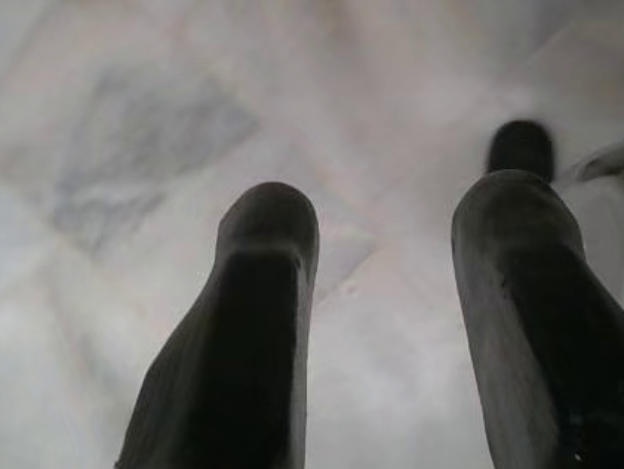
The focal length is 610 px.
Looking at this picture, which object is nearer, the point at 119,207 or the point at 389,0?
the point at 389,0

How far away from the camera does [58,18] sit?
622mm

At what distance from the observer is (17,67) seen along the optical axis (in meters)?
0.641

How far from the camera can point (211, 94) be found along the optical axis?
0.611m

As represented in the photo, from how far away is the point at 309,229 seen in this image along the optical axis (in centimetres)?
9.5

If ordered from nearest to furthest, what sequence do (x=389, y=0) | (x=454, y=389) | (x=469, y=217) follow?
(x=469, y=217) → (x=389, y=0) → (x=454, y=389)

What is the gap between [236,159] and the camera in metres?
0.620

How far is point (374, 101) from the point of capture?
1.924ft

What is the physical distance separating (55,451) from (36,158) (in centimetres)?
33.8

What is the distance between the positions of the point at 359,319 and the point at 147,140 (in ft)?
0.945

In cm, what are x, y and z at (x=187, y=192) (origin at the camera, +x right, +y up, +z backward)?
(-12.9, 4.5, -63.6)

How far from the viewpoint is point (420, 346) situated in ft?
2.064

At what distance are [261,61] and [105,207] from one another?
0.229m

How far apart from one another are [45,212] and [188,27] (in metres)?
0.256

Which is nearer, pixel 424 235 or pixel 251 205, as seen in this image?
pixel 251 205

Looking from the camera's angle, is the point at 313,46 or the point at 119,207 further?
the point at 119,207

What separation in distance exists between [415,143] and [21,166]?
422mm

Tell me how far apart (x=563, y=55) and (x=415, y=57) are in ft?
0.459

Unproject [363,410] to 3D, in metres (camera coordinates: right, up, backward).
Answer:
(0.055, -0.185, -0.652)

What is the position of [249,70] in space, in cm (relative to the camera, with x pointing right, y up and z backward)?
(-6.2, 16.4, -60.0)

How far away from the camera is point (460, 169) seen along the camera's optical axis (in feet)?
1.920

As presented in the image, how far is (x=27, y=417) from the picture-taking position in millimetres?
724

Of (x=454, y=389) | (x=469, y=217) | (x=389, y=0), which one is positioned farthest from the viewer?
(x=454, y=389)
